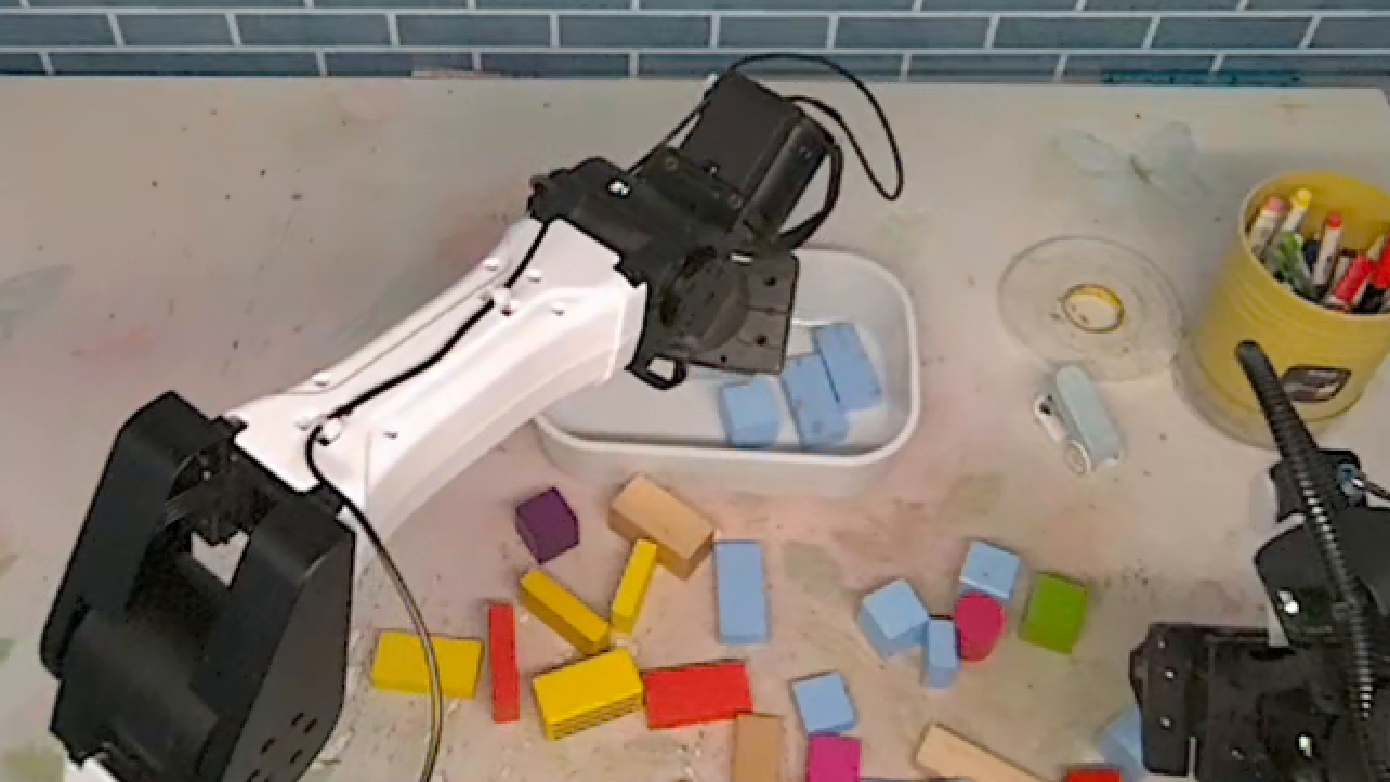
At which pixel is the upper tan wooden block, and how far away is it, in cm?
(648, 512), 97.7 cm
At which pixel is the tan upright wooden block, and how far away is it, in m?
(756, 772), 0.888 m
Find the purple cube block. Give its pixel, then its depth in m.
(548, 529), 0.972 m
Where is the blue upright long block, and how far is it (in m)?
(739, 566), 0.967 m
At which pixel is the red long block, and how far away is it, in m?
(676, 696), 0.916 m
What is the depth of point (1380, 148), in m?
1.226
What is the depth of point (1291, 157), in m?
1.225
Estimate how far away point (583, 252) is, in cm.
65.0
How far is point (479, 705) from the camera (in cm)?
91.9
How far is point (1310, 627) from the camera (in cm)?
58.7
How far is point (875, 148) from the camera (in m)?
1.202
